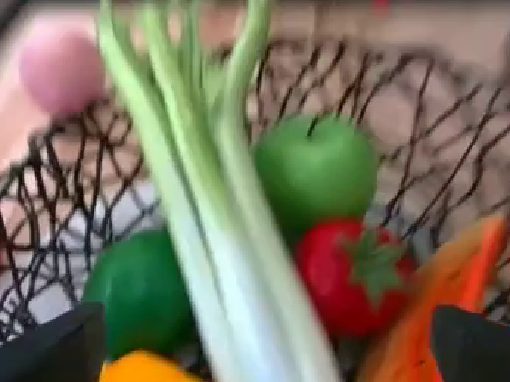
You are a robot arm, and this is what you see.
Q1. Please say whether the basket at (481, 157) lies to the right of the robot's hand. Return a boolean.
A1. True

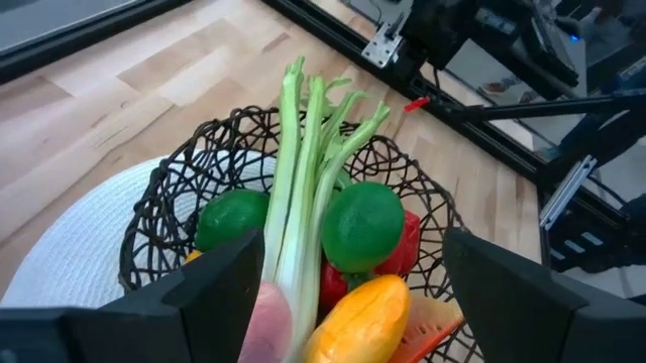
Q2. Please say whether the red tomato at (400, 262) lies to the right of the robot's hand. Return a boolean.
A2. True

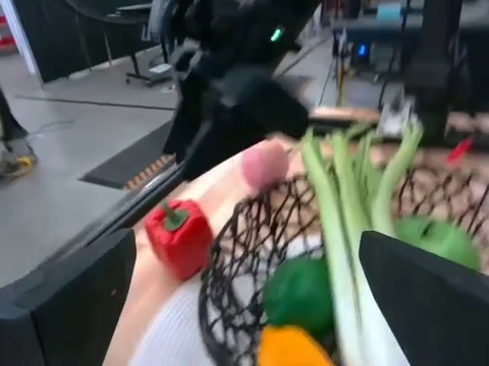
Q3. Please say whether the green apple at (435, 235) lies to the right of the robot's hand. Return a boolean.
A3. True

